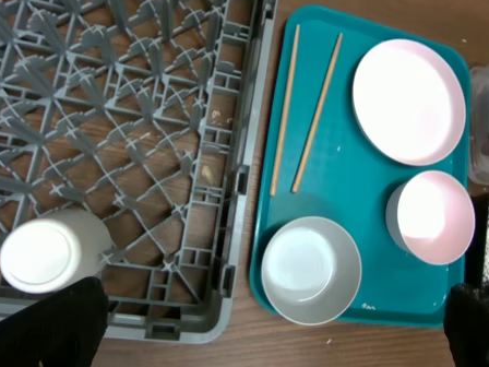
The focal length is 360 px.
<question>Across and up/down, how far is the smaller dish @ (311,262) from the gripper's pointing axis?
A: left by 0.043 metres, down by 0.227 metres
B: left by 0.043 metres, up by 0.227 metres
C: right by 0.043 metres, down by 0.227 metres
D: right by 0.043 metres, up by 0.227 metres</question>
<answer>C</answer>
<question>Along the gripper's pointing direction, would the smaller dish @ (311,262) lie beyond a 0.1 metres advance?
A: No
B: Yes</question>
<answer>B</answer>
